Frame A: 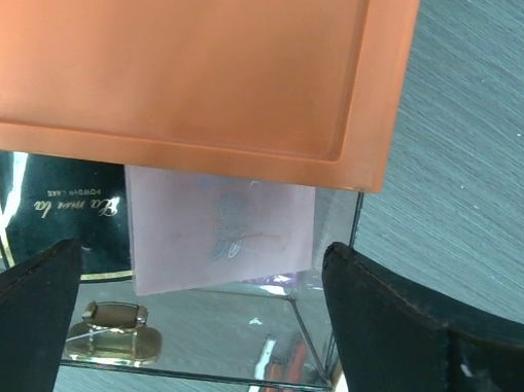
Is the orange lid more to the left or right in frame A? left
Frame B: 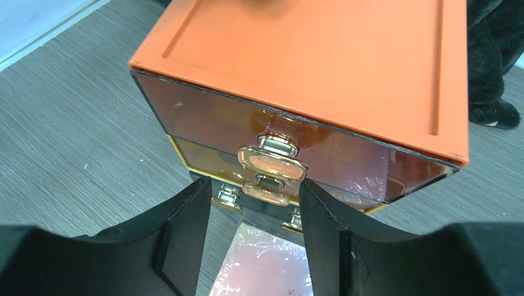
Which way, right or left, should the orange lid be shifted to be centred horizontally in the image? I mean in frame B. left
